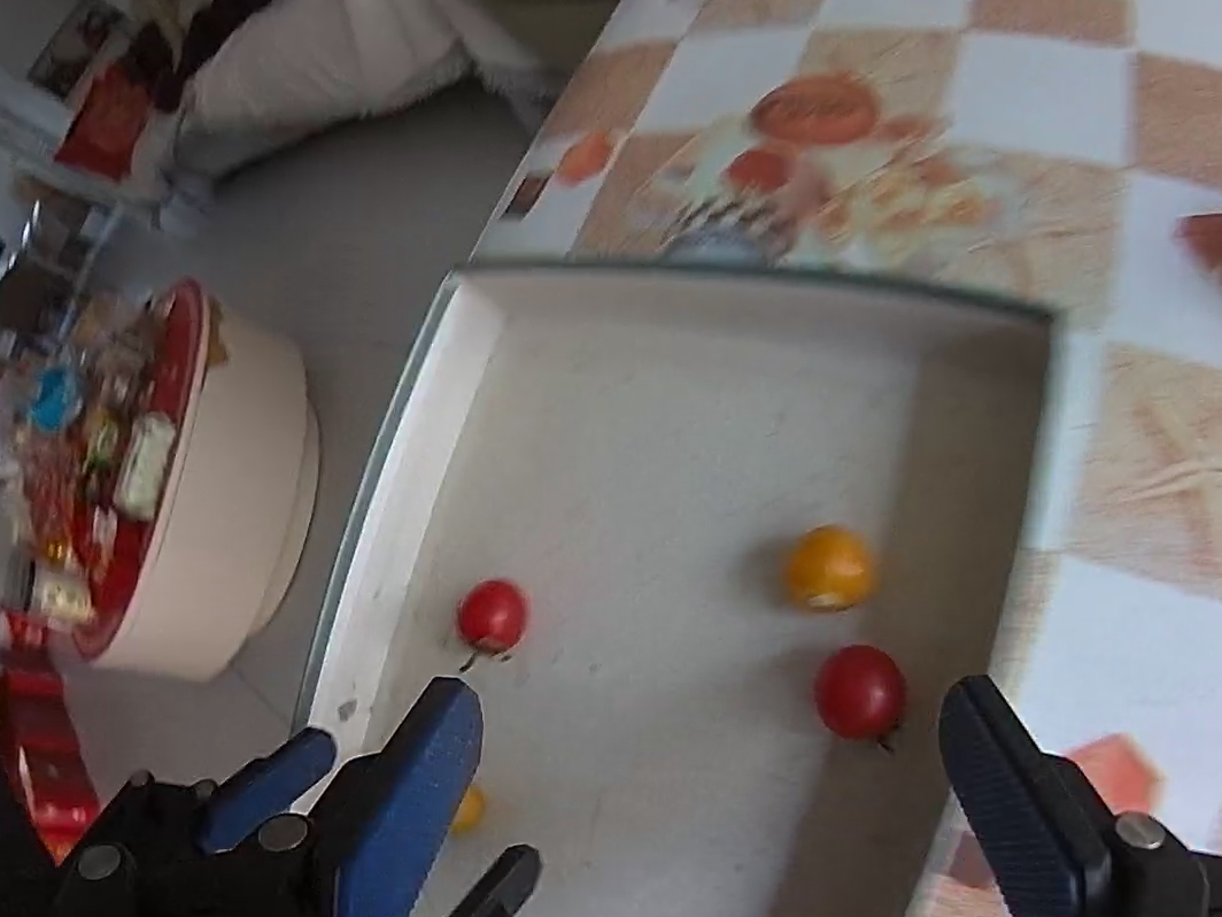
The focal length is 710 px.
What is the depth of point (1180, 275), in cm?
16.6
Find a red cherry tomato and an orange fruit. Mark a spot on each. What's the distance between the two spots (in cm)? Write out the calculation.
Red cherry tomato: pixel (856, 685), depth: about 16.2 cm
Orange fruit: pixel (830, 567), depth: about 16.7 cm
Offset in the image plane: about 2.9 cm
Depth offset = 16.7 - 16.2 = 0.5 cm
Straight-line distance = sqrt(offset in the image plane^2 + depth offset^2) = sqrt(2.9^2 + 0.5^2) = 2.9 cm
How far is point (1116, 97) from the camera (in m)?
0.185
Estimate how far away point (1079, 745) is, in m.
0.151
